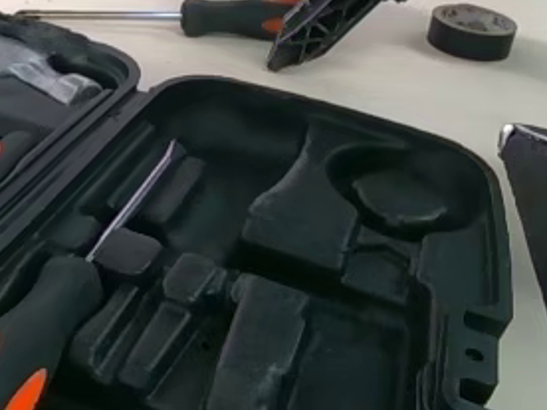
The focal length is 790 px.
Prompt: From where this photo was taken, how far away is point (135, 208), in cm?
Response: Approx. 25.7 cm

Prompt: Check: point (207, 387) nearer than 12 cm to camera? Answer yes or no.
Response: No

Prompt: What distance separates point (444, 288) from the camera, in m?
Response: Approx. 0.248 m

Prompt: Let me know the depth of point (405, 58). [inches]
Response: Approx. 17.8 in

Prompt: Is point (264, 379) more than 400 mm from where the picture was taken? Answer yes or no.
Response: No

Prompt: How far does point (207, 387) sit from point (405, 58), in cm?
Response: Approx. 29.3 cm

